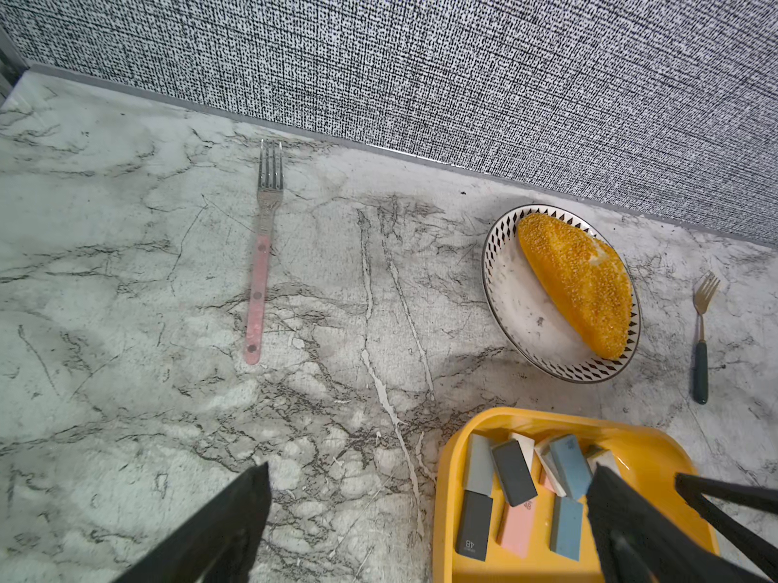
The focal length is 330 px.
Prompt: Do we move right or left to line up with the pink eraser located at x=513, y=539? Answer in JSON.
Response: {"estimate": "right"}

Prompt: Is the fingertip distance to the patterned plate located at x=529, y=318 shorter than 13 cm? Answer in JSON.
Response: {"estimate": false}

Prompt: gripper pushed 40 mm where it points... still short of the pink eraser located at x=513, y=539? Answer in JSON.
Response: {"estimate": true}

